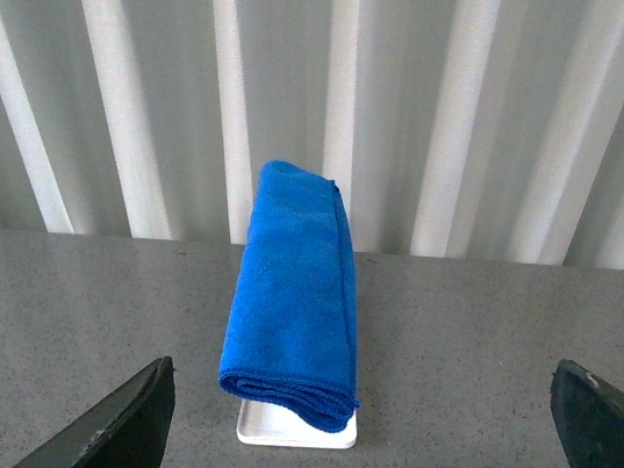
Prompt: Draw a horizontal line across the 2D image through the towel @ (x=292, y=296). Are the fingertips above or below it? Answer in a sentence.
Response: In the 2D image, the fingertips are below the towel @ (x=292, y=296).

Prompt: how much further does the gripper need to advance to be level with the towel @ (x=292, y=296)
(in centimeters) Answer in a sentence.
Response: The gripper's remaining advance to be level with the towel @ (x=292, y=296) is 22.0 cm.

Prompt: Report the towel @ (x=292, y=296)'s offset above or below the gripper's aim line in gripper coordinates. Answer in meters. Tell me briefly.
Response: Shift 0.117 m down.

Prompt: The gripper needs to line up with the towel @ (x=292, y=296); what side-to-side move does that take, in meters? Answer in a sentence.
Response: Centering the tool tip on the towel @ (x=292, y=296) calls for a sideways translation of 0.027 m left.

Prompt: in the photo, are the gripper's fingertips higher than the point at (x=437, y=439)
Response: Yes.

